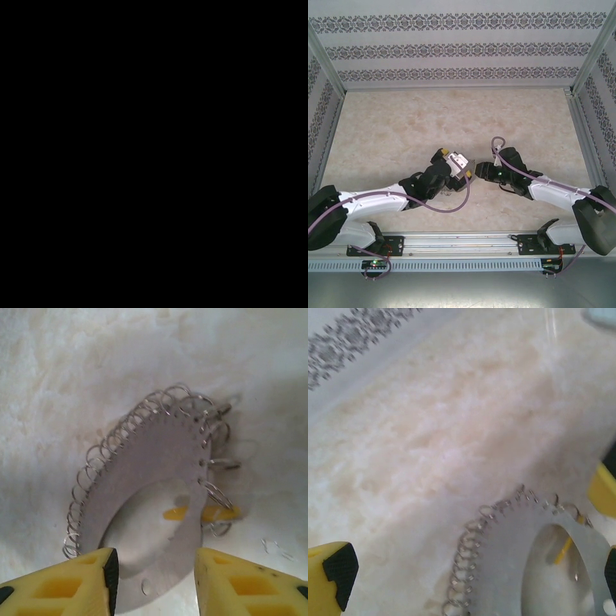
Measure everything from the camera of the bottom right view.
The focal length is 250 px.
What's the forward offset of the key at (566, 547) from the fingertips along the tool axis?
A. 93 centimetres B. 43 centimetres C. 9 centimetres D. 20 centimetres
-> C. 9 centimetres
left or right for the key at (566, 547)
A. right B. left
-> A. right
